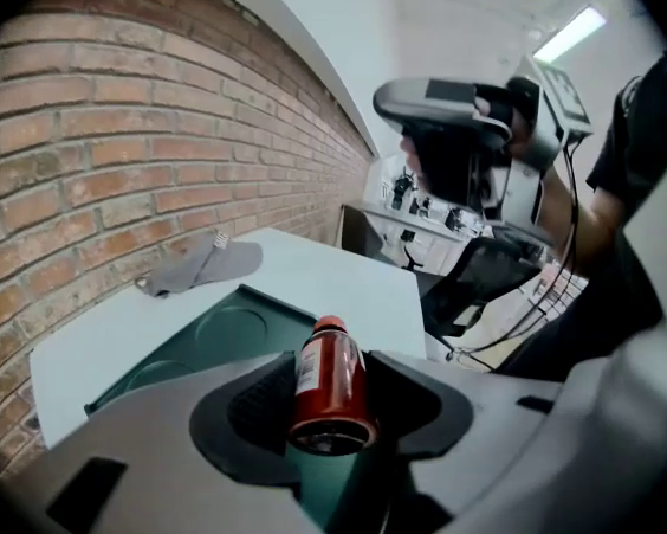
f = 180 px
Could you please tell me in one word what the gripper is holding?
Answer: Bottle
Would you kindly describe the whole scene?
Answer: A gripper with black jaws holds a red bottle near a white table, where a green tray and a grey cap rest beside a brick wall. On the right, a person in dark clothing is holding another handheld device. Behind them are an office chair and a room with more desks.
What's the distance to the spot at [343, 370] from the camera position, in mm? A rough figure will do.
Answer: 97 mm.
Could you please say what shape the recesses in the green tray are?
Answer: They are round.
What's the z-distance of the spot at [230, 303] from the camera, in mm? A rough figure will do.
Answer: 219 mm.
I want the depth gap: how far behind the spot at [177, 235] is the spot at [332, 217], in mm? A rough figure will do.
Answer: 1231 mm.
Depth check: which is nearer the camera, the dark green box at [205, 339] or the small red bottle at [330, 391]?
Answer: The small red bottle.
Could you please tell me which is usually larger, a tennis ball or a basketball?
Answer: A basketball.
